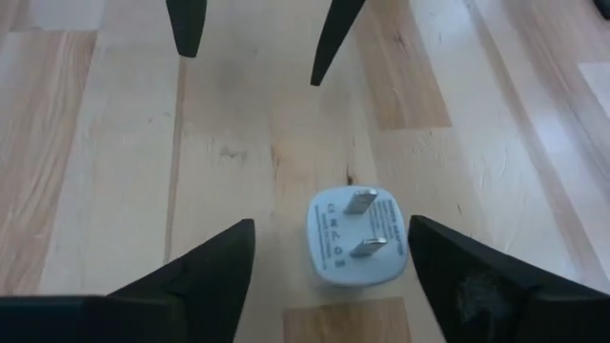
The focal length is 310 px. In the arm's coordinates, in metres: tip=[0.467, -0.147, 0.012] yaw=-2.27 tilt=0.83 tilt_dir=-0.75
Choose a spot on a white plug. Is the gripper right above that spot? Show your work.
White plug: at (356, 233)
Spot straight below the gripper: (335, 228)
Gap right in the image ≈ 0.003 m
Gap up in the image ≈ -0.007 m
Image right, in the arm's axes = (cos(yaw), sin(yaw)) = (cos(-2.27), sin(-2.27)) = (-0.644, -0.765)
Image up, in the arm's axes = (-sin(yaw), cos(yaw)) = (0.765, -0.644)
Move = gap right × image right + gap up × image up = 0.003 × (-0.644, -0.765) + (-0.007) × (0.765, -0.644) = (-0.007, 0.002) m
Goal = tip + move = (0.467, -0.147) + (-0.007, 0.002) = (0.460, -0.145) m
Length of the move = √((-0.007)² + 0.002²) = 0.007 m
Lined up (within 0.02 m)? 0.007 < 0.02, so yes
